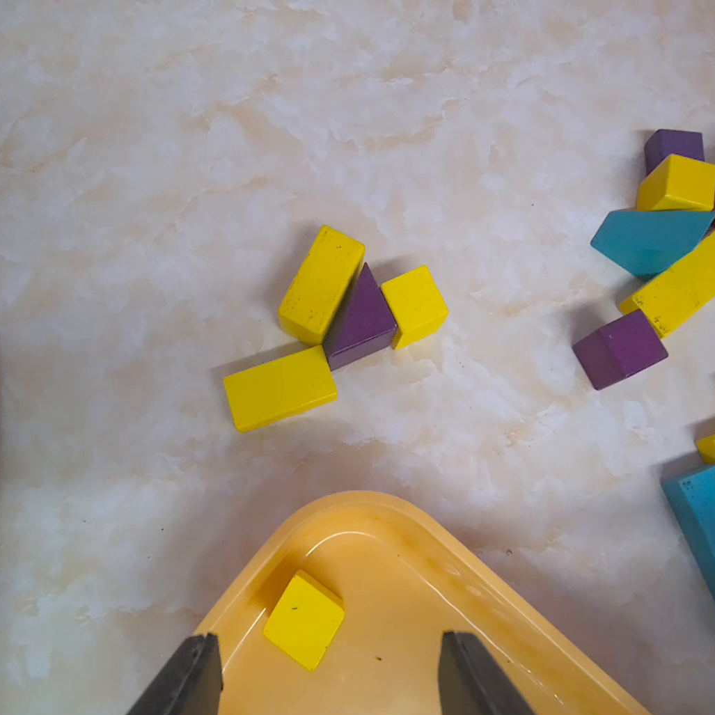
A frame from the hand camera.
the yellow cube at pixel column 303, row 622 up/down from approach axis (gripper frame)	9.9 centimetres down.
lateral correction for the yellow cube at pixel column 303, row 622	Left.
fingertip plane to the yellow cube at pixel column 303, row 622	9.0 centimetres.
